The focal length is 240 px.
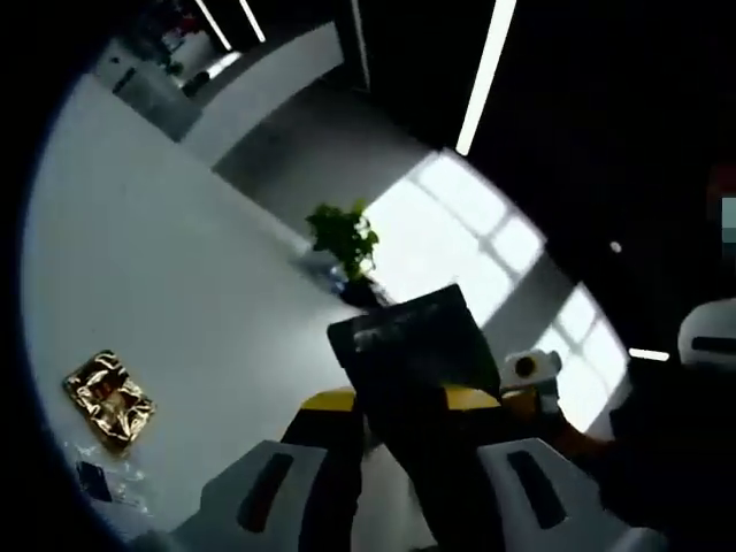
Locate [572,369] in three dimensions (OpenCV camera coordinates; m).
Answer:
(2.097, 1.015, 2.149)

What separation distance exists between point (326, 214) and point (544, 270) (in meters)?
2.398

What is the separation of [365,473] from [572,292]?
117.92 inches

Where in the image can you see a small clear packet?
[98, 483]

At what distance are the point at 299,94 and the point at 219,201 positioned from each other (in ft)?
10.181

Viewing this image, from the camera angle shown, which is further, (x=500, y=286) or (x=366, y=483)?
(x=500, y=286)

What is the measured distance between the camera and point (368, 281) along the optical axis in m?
1.367

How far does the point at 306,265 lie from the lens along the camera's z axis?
3.286 feet

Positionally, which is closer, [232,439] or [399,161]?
[232,439]

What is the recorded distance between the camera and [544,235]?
95.09 inches

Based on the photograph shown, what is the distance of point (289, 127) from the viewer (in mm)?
2429

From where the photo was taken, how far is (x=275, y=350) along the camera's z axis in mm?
319

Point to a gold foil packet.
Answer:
[107, 397]

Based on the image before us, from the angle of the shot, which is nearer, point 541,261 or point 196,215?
point 196,215

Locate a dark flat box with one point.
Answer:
[408, 340]

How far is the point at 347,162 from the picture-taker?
96.30 inches

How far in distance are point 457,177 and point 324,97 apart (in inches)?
82.70

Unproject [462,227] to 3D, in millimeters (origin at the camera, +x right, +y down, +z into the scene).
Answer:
(738, -583, 2445)

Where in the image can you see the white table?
[173,288]

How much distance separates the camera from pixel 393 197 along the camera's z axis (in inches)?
96.98

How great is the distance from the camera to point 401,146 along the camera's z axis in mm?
2493

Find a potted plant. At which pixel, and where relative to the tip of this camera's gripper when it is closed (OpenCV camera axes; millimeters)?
(343,239), offset (-205, -232, 884)
